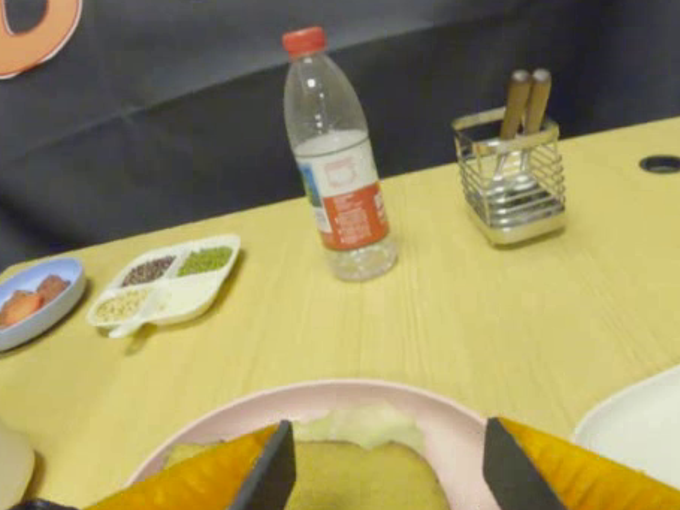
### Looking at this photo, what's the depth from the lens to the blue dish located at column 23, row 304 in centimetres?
48.2 cm

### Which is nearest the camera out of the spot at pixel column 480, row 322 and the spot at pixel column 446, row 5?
The spot at pixel column 480, row 322

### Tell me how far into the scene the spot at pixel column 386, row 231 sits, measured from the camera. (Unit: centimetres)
40.7 cm

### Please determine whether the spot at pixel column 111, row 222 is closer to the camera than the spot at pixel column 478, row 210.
No

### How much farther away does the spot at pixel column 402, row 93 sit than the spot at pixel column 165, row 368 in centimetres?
32.6 cm

